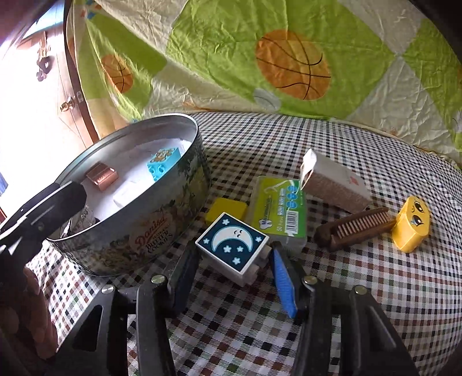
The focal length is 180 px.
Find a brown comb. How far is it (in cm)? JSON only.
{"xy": [350, 230], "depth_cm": 13.3}
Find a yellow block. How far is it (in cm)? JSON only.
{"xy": [236, 209], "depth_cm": 15.2}
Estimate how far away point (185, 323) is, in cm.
10.5
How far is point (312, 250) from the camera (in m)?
0.14
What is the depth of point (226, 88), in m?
0.37
